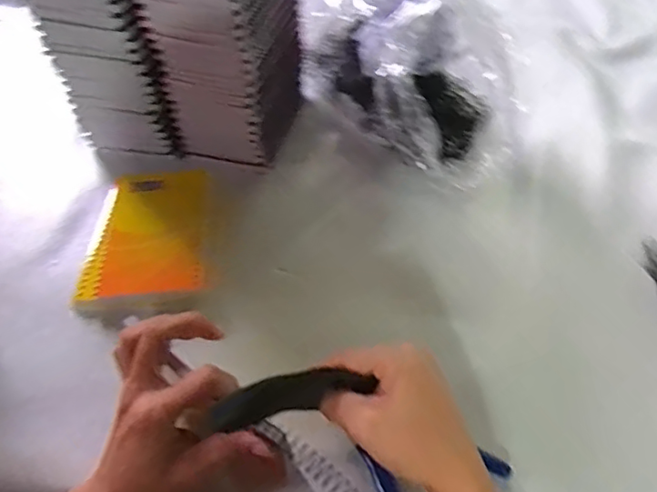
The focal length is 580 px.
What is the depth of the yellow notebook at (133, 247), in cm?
50.9
